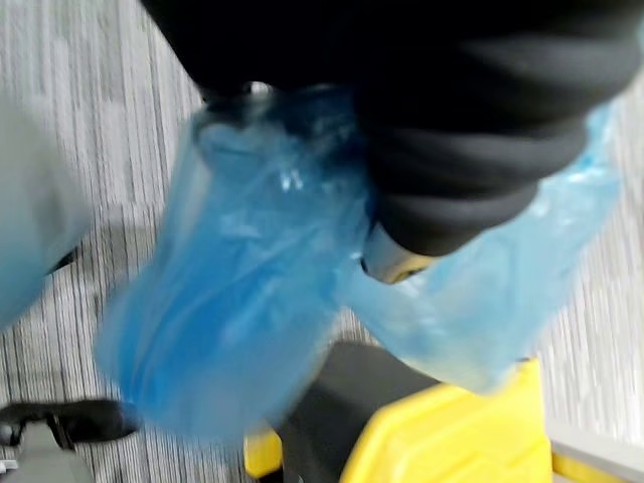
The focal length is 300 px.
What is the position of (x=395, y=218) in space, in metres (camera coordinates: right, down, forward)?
(0.015, -0.007, 0.070)

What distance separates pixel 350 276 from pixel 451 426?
0.248 metres

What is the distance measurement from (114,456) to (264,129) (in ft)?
2.233

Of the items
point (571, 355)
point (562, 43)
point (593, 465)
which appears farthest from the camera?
point (571, 355)

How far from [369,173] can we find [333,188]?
1.6 cm

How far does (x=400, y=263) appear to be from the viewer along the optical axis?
0.293 feet

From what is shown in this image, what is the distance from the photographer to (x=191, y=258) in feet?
0.321

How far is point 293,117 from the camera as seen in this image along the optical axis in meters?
0.081

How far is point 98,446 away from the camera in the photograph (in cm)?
50.3

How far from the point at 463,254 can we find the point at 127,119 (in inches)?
25.43

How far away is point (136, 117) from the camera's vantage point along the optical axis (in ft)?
1.820

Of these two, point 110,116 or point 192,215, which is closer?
point 192,215

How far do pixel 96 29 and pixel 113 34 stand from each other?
0.087 ft

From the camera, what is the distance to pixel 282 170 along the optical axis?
8.5 centimetres

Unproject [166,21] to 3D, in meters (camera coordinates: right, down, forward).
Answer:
(-0.033, -0.046, 0.060)

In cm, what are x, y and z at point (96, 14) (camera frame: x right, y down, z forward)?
(-42.4, -42.6, 53.7)

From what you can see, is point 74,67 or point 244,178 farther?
point 74,67

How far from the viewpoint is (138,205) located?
1.791 feet

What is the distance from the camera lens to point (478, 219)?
6.2 cm

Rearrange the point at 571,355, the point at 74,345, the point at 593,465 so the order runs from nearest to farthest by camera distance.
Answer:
1. the point at 593,465
2. the point at 74,345
3. the point at 571,355

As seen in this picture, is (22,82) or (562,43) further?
(22,82)

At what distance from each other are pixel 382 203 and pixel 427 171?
17 mm

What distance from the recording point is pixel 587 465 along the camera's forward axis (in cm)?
37.0
